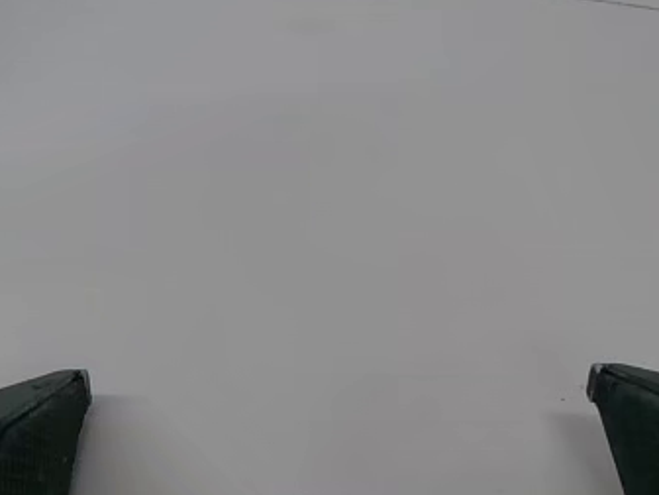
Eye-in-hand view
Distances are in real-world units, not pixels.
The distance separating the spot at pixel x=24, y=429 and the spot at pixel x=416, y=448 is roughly 5.6 centimeters.
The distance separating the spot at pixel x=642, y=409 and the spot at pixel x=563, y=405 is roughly 2.5 centimeters.
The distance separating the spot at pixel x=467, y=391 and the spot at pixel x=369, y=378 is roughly 1.5 centimeters.
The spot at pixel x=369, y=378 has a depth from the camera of 11.5 centimeters.
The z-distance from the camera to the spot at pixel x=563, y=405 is 11.6 centimeters.
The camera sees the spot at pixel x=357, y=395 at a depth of 11.2 centimeters.
